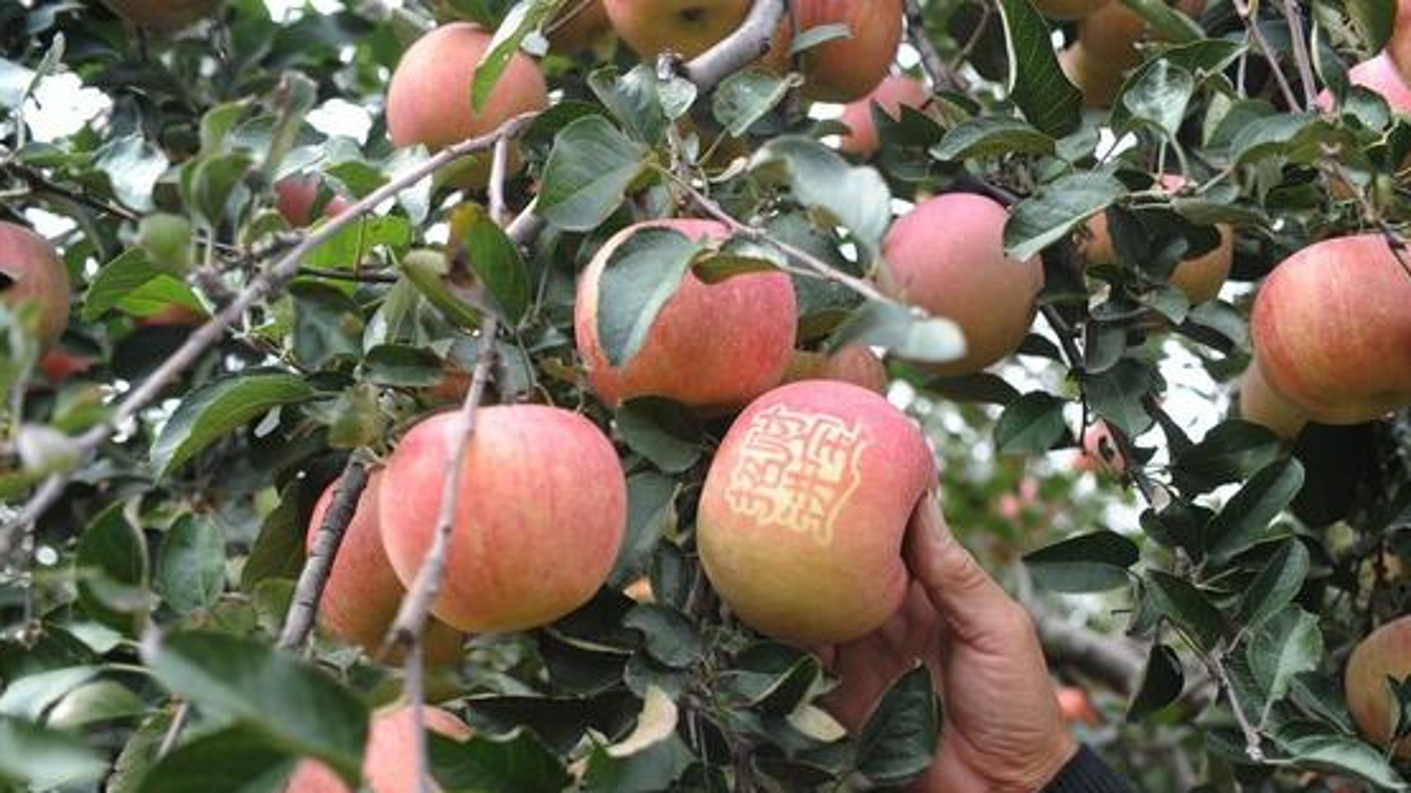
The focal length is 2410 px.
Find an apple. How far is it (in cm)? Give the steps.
Position in the image: (812, 512)
Edges: (781, 639), (845, 385)
Size in the image = sqrt((845 - 781)**2 + (639 - 385)**2) = 262 px
Physical size ~ 8.9 cm
Depth = focal length * physical size / size in the image = 2410 * 8.9 / 262 = 81.9 cm
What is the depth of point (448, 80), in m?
1.003
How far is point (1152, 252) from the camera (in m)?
0.963
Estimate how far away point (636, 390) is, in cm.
83.6
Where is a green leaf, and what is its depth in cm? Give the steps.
Position in the image: (268, 695)
Edges: (161, 646), (362, 740)
Size in the image = sqrt((362 - 161)**2 + (740 - 646)**2) = 222 px
Physical size ~ 5.8 cm
Depth = focal length * physical size / size in the image = 2410 * 5.8 / 222 = 63.0 cm
